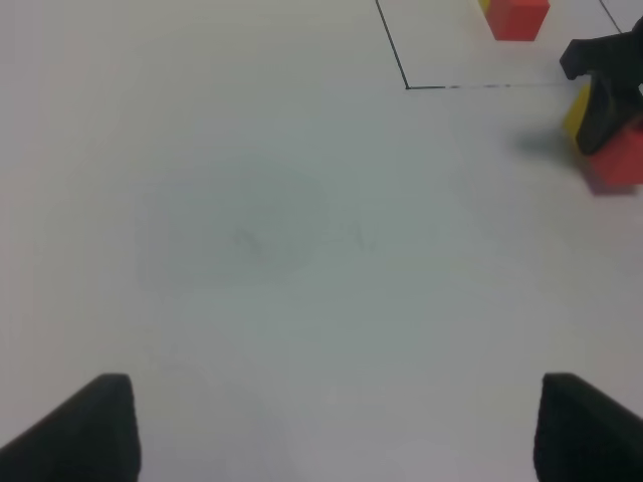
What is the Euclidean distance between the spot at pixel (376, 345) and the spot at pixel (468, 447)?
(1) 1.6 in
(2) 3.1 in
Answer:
2
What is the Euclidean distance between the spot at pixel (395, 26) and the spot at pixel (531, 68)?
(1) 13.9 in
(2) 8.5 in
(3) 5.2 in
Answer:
3
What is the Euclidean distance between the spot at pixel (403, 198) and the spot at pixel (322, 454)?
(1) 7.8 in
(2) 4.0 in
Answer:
1
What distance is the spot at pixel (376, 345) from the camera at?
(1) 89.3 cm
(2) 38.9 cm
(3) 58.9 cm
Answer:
2
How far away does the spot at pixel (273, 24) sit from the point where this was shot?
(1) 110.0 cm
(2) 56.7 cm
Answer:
2
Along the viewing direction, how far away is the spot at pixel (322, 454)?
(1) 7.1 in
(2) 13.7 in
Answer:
2
